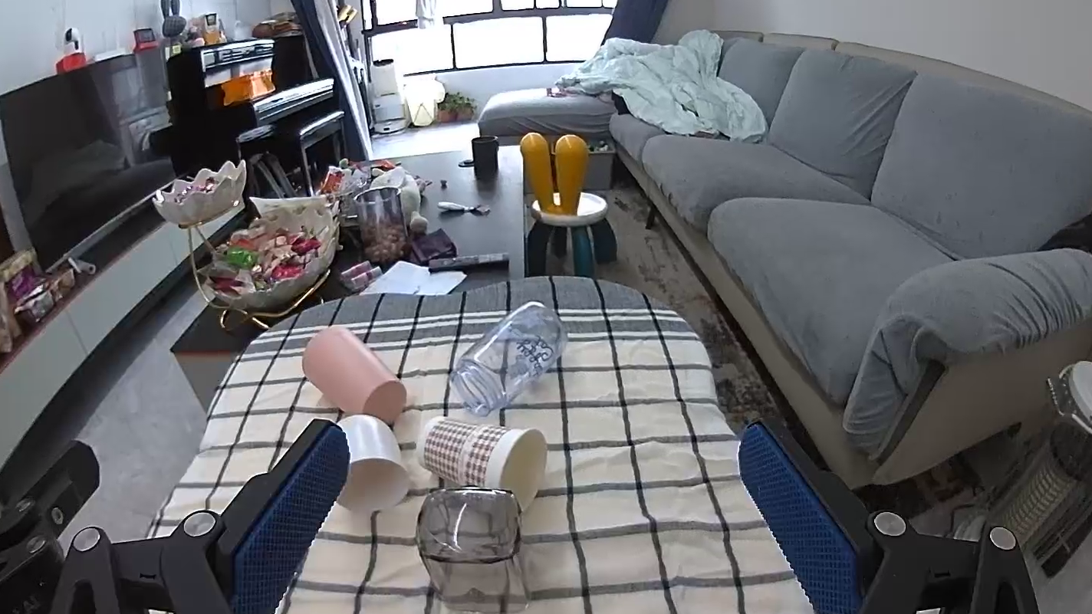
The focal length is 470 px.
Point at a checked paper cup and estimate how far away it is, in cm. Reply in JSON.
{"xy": [466, 454], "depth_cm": 34.2}
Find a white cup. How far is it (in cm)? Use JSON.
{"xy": [376, 482], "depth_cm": 34.4}
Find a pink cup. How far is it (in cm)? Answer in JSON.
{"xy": [355, 382], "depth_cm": 41.7}
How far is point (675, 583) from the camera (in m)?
0.287
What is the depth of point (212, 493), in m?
0.346
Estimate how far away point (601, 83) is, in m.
2.411
